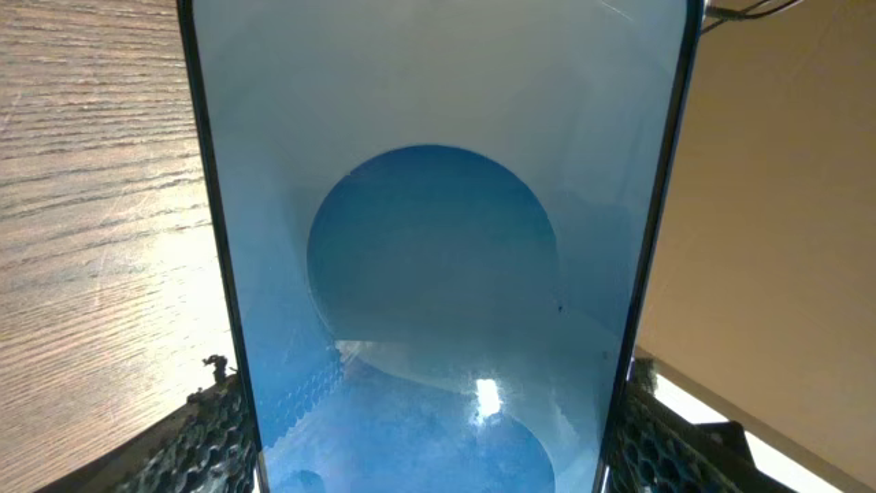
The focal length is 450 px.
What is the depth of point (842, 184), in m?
0.652
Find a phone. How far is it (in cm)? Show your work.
Location: (440, 134)
Edge pixels: (218, 246), (652, 246)
Size in the image = 652 - 218 = 434 px
Actual size ≈ 7.8 cm
Distance from the camera = focal length · actual size / size in the image = 450 · 7.8 / 434 = 8.1 cm
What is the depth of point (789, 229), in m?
0.699
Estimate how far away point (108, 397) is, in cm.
14.9
